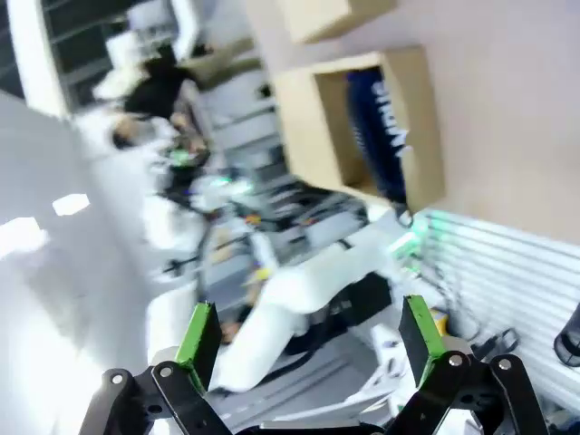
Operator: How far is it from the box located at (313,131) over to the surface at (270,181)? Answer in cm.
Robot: about 156.4 cm
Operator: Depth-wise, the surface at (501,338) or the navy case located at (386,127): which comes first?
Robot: the navy case located at (386,127)
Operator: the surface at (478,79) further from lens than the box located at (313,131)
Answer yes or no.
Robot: no
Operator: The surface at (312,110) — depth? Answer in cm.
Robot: about 58.8 cm
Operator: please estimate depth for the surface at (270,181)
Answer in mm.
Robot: about 2171 mm
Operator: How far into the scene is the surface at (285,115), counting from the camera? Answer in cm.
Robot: about 70.2 cm
